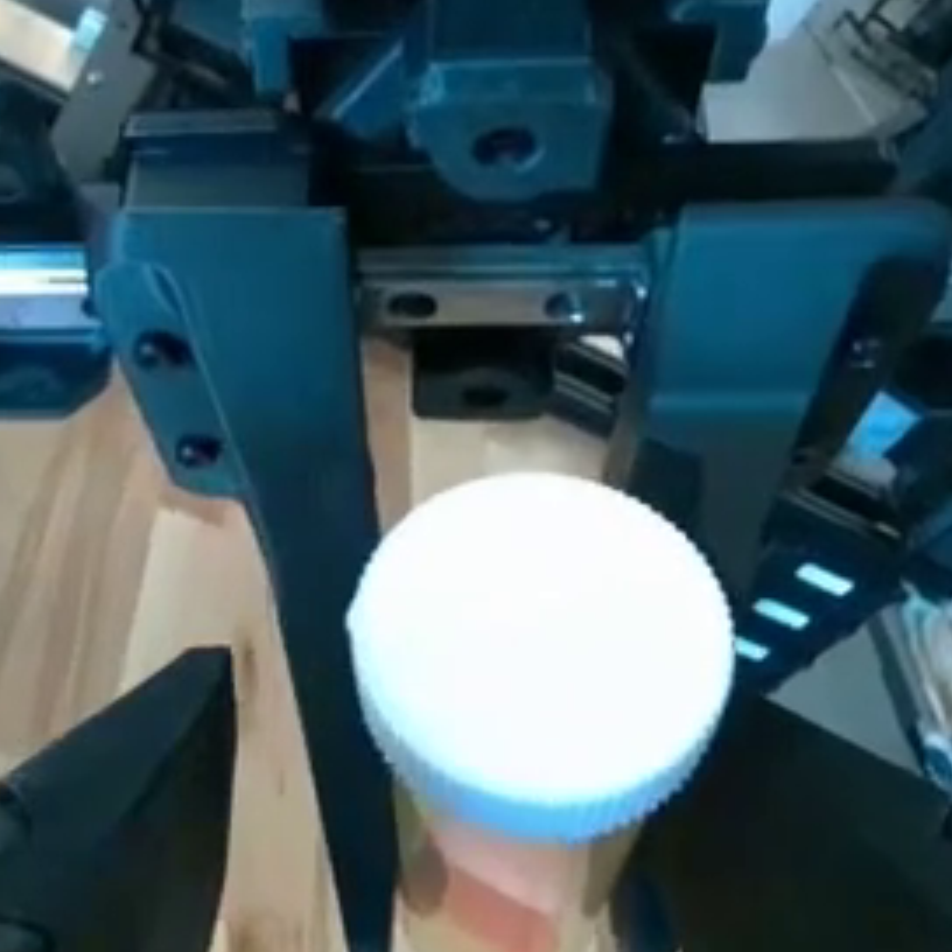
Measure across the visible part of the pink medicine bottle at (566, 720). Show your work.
Real span ≈ 2.3 cm
Edge pixels: (385, 754), (726, 692)
Apparent span = √((726 - 385)² + (754 - 692)²) = 347 px
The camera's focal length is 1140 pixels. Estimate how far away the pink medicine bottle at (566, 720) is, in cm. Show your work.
Depth = focal length · real span / apparent span = 1140 · 2.3 / 347 = 7.6 cm
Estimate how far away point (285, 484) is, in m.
0.152
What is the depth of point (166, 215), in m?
0.141
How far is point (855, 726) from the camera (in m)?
2.233
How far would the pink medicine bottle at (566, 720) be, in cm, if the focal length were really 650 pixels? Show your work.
Depth = focal length · real span / apparent span = 650 · 2.3 / 347 = 4.3 cm
